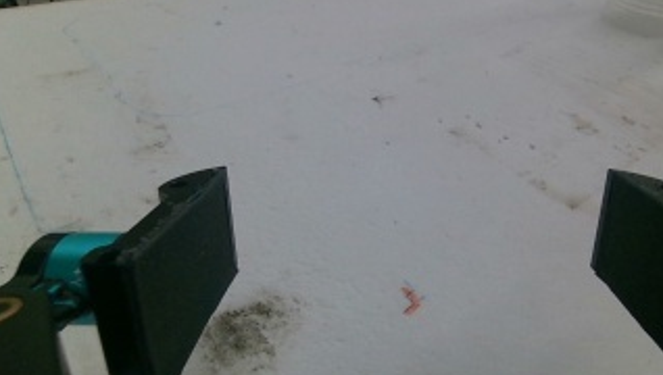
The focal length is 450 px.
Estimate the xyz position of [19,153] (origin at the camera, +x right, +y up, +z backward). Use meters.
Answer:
(-0.137, 0.015, -0.212)

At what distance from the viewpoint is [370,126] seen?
237 millimetres

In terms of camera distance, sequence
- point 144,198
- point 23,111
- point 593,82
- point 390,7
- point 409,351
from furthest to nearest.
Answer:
point 390,7 → point 593,82 → point 23,111 → point 144,198 → point 409,351

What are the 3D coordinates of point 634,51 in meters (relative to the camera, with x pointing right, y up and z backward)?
(0.240, 0.108, -0.335)

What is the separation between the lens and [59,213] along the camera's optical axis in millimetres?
182

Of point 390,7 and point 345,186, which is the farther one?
point 390,7

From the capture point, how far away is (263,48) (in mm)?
311

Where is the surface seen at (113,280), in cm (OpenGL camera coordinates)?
(-2.9, -1.2, -6.3)

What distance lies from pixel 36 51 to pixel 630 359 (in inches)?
13.71

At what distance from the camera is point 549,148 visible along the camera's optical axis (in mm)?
225

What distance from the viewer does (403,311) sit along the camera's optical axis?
147mm

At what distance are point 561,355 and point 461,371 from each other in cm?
3.3

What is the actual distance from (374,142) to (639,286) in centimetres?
15.2

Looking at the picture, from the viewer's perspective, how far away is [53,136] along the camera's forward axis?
0.729 feet

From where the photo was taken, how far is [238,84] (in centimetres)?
27.0

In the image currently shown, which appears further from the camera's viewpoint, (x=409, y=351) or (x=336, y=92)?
(x=336, y=92)

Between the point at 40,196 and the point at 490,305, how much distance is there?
0.580ft

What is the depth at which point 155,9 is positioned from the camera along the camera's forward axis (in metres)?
0.363

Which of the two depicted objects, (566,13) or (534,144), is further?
(566,13)

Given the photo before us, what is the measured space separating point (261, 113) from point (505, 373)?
172 millimetres

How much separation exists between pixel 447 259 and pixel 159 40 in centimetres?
25.2

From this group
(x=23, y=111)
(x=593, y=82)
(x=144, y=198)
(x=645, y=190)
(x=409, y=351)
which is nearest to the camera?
(x=645, y=190)

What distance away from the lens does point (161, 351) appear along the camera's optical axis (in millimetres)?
70
